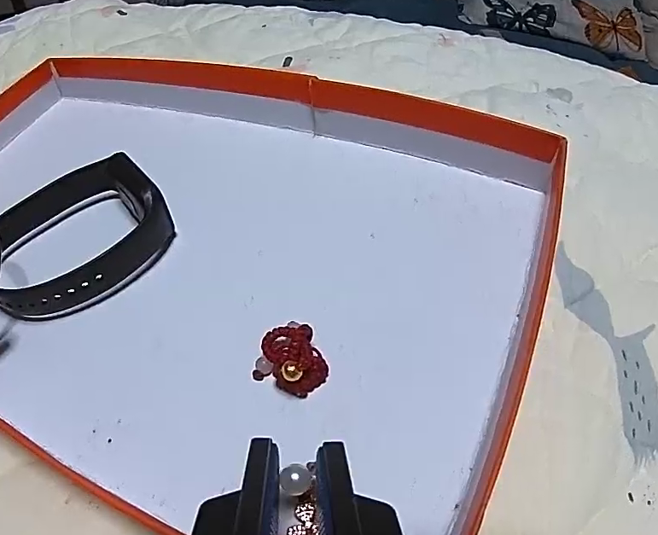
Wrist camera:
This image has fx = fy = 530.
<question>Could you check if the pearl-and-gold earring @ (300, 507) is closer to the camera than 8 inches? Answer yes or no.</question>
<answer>Yes</answer>
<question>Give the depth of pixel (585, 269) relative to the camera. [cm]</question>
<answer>It's roughly 19 centimetres from the lens.</answer>
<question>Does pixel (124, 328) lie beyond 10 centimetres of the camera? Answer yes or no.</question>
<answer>Yes</answer>
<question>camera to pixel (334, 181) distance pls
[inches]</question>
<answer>Its depth is about 9 inches.</answer>
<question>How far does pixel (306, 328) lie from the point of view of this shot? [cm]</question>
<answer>16 centimetres, roughly.</answer>
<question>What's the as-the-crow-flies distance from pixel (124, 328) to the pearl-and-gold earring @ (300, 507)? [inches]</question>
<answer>roughly 4 inches</answer>
